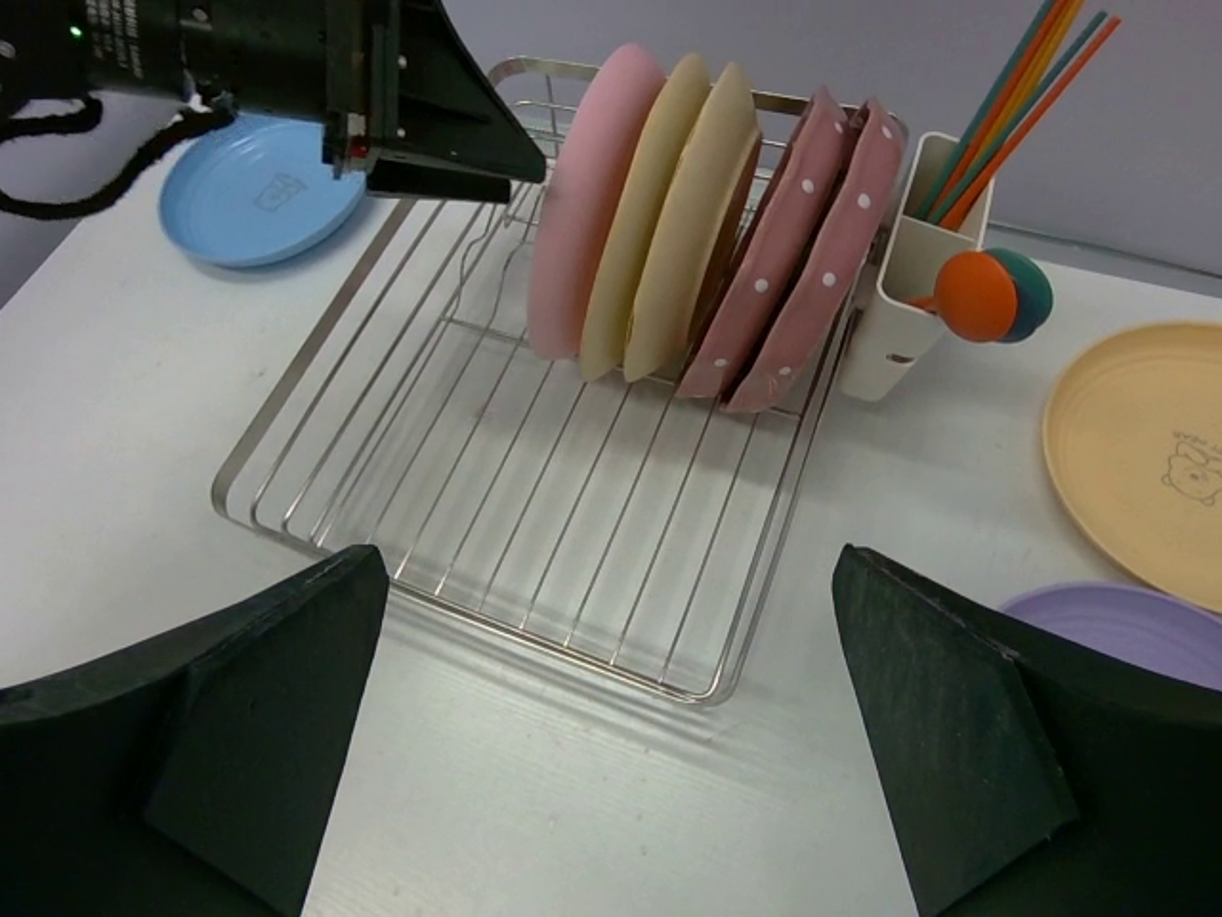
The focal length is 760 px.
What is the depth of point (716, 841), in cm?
40.1
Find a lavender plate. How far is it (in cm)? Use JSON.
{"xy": [1142, 629], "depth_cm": 42.0}
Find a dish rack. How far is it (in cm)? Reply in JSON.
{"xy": [600, 524], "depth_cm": 49.4}
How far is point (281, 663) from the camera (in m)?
0.105
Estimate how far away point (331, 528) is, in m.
0.521
